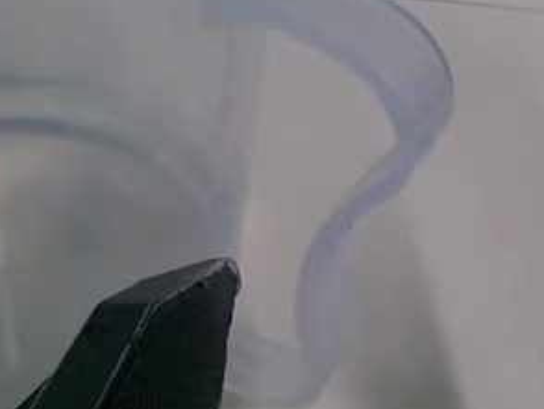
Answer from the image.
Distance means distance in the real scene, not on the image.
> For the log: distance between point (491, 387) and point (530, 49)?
Somewhere around 16.0cm.
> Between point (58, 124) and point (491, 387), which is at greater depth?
Point (58, 124) is more distant.
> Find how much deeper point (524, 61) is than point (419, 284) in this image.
Roughly 8.6cm.
